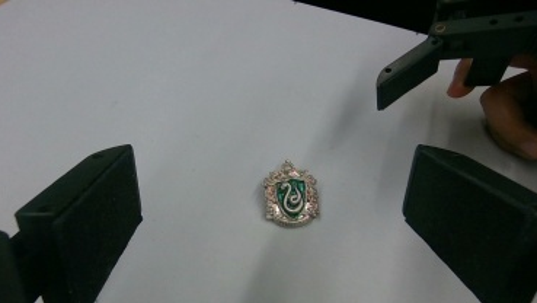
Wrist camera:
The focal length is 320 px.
Q1. Edge to edge, how wide is the silver crest badge?
A1. Approx. 32 mm.

